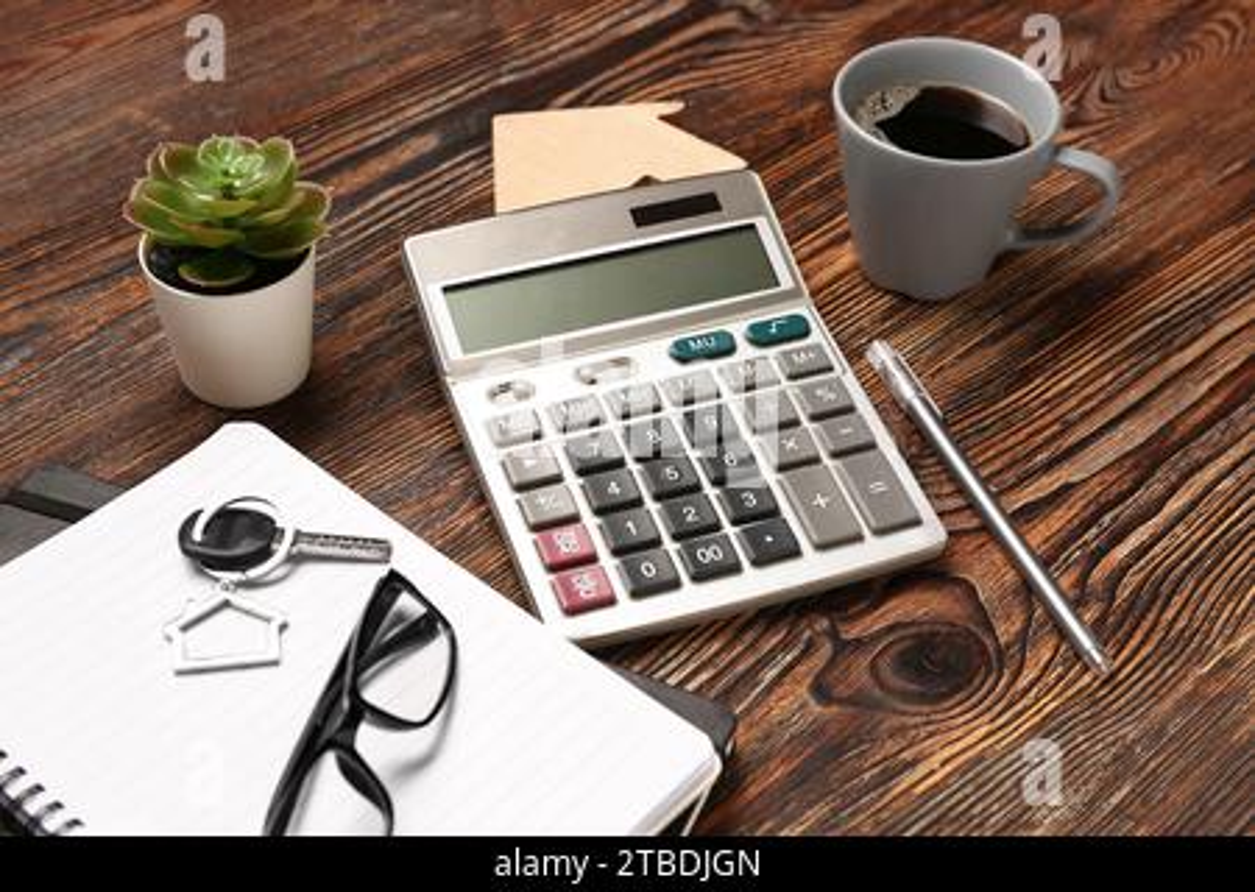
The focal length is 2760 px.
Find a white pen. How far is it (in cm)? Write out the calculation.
Location: (983, 500)
Opposite edges: (874, 341), (1105, 673)
Size in the image = √((1105 − 874)² + (673 − 341)²) = 404 px
Real size ≈ 14.2 cm
Depth = focal length × real size ÷ size in the image = 2760 × 14.2 ÷ 404 = 97.0 cm
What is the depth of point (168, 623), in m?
0.869
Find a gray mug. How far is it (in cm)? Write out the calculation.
Location: (944, 193)
Opposite edges: (949, 296), (952, 40)
Size in the image = √((952 − 949)² + (296 − 40)²) = 256 px
Real size ≈ 9.3 cm
Depth = focal length × real size ÷ size in the image = 2760 × 9.3 ÷ 256 = 100.3 cm
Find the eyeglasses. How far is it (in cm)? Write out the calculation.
Location: (369, 695)
Opposite edges: (302, 832), (428, 600)
Size in the image = √((428 − 302)² + (832 − 600)²) = 264 px
Real size ≈ 8.1 cm
Depth = focal length × real size ÷ size in the image = 2760 × 8.1 ÷ 264 = 84.7 cm
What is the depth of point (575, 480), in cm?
92.3
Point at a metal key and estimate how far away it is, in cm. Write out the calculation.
Location: (266, 539)
Opposite edges: (179, 536), (391, 550)
Size in the image = √((391 − 179)² + (550 − 536)²) = 212 px
Real size ≈ 6.9 cm
Depth = focal length × real size ÷ size in the image = 2760 × 6.9 ÷ 212 = 89.8 cm
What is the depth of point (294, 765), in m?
0.826
